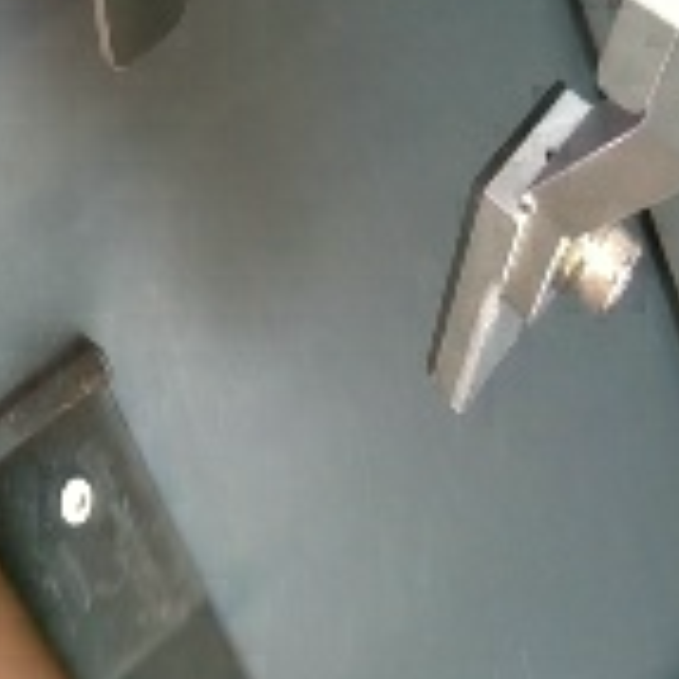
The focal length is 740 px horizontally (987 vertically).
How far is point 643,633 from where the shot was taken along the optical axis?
1.052ft

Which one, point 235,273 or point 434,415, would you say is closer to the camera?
point 235,273

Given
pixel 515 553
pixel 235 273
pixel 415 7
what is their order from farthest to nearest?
pixel 515 553
pixel 415 7
pixel 235 273

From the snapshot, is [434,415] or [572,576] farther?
[572,576]

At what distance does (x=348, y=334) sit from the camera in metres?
0.267

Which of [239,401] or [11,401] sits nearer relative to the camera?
[11,401]

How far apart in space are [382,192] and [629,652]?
176 millimetres

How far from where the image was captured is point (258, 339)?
25.4 centimetres

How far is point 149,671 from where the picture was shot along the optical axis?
23.2cm

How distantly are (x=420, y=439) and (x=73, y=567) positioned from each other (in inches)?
5.00

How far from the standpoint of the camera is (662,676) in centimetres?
32.5

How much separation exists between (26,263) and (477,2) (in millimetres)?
179

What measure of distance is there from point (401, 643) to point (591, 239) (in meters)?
0.203

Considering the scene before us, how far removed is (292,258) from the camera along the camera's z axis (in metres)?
0.258

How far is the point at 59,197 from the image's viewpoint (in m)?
0.227

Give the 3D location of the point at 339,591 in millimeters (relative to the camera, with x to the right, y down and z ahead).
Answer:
(-1, 67, 268)

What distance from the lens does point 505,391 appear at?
29.2cm

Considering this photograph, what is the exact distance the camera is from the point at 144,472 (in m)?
0.233

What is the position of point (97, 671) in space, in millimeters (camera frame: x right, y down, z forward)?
(-77, 79, 229)

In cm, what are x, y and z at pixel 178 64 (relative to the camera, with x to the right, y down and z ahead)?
(-5.4, -6.9, 24.0)

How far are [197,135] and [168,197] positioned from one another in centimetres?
1.9

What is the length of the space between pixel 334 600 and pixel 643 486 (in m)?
0.138

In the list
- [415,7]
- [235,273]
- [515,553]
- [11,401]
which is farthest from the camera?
[515,553]
